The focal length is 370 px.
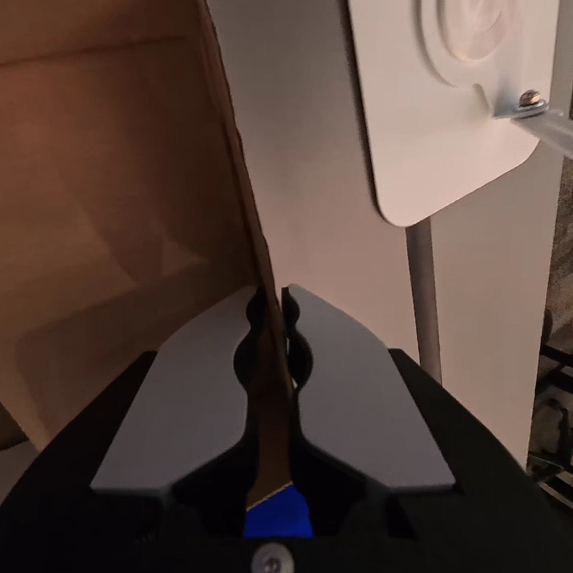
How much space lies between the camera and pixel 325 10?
0.19 metres

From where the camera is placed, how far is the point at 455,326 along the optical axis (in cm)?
33.4

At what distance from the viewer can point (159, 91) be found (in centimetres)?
11.0

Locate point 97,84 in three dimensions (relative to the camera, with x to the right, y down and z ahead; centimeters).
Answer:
(-5.2, -5.4, 10.3)

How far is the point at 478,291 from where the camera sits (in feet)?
1.09

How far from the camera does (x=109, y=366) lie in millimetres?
128

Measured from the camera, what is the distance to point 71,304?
117mm

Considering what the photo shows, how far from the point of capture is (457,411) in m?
0.08

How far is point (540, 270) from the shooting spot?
374mm

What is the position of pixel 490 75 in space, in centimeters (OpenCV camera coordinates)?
(12.9, -13.1, 24.7)

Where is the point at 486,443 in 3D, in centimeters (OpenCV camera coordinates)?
(3.9, 3.1, 7.1)

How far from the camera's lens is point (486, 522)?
0.187ft

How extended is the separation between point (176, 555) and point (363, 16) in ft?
0.77
